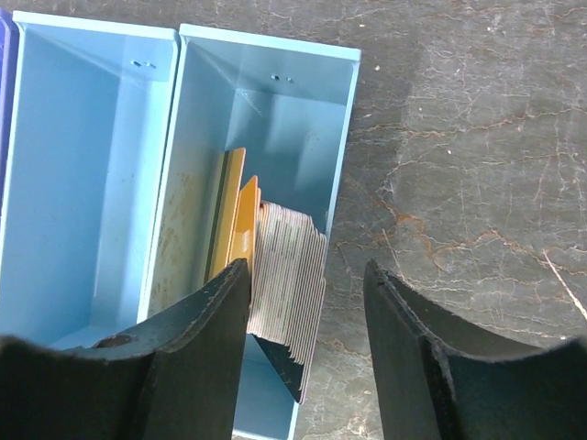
the surface at (443, 363) depth: 59 millimetres
the surface at (73, 215) distance from viewpoint: 224 millimetres
the surface at (369, 276) depth estimate: 133 millimetres
viewer distance to the surface at (37, 329): 211 millimetres
the surface at (294, 286) range from camera: 160 millimetres
